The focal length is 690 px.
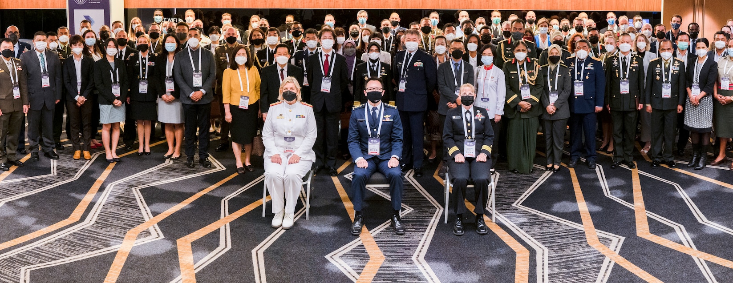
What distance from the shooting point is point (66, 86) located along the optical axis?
772cm

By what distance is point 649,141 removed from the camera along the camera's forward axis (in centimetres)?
792

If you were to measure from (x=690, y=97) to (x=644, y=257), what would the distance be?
315 cm

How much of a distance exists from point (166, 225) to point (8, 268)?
47.1 inches

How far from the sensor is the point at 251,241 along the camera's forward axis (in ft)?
17.2

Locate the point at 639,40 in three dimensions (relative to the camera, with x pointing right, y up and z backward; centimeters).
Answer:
(307, 114, -764)

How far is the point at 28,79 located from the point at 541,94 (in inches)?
217

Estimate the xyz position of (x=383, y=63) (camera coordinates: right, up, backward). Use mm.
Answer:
(184, 822, -7264)

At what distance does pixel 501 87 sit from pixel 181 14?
7.24 meters

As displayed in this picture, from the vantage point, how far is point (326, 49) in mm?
7016

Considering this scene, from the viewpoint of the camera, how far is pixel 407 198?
6371 millimetres

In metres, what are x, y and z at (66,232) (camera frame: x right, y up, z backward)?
(-2.34, -0.71, -5.47)

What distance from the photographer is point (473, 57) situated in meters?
7.35

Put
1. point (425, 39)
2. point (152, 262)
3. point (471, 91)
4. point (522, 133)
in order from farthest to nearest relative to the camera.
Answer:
point (425, 39) > point (522, 133) > point (471, 91) > point (152, 262)

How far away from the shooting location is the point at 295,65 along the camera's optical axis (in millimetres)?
7203

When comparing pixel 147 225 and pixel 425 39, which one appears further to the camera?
pixel 425 39

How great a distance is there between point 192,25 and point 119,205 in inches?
172

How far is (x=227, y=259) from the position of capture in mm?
4885

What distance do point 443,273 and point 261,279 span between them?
3.98 ft

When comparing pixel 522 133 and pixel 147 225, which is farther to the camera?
pixel 522 133

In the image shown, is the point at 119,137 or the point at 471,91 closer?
the point at 471,91

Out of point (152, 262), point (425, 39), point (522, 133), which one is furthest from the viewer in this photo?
point (425, 39)

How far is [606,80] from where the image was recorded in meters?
7.56
